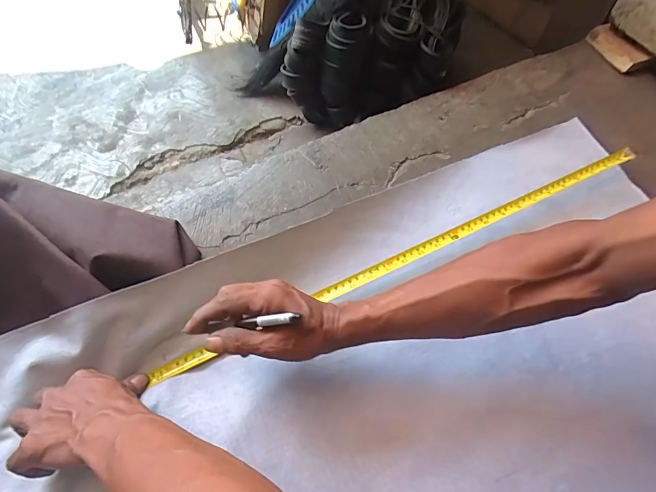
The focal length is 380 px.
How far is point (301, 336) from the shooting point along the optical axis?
366 mm

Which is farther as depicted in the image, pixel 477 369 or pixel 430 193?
pixel 430 193

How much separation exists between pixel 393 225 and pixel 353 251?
0.230ft

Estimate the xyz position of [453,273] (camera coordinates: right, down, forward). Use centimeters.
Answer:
(11.9, 2.6, 36.3)

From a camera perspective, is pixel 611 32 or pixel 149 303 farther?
pixel 611 32

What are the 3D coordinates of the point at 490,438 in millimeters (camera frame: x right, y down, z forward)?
(183, 217, 433)

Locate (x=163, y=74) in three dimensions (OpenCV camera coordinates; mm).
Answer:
(-379, -395, 886)

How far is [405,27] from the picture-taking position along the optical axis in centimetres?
65.2

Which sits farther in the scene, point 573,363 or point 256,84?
point 256,84

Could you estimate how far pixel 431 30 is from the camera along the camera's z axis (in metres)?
0.67

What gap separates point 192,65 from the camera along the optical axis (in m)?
0.89

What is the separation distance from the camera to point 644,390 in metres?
0.45

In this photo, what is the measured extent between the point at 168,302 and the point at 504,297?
365mm

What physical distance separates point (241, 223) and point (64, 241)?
0.21m

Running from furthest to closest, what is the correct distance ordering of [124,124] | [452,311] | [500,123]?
[124,124]
[500,123]
[452,311]

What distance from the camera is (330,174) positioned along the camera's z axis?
58.5cm

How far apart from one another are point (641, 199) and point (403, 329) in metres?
0.46

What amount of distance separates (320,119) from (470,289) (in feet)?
1.76

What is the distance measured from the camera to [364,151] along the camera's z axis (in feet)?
1.99

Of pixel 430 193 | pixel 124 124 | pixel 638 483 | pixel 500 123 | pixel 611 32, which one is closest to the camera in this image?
pixel 638 483

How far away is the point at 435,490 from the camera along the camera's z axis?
40.7 cm

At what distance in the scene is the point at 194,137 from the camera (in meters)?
0.80

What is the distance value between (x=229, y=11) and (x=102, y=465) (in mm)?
979
